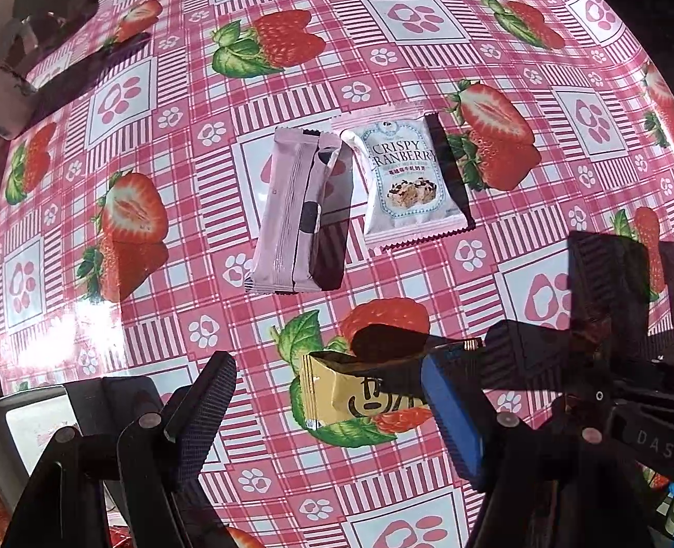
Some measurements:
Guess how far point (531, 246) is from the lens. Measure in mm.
171
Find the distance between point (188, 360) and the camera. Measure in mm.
164
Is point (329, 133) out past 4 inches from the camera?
yes
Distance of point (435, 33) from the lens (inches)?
7.6
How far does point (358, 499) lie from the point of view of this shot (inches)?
6.0
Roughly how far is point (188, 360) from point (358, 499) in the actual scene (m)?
0.127
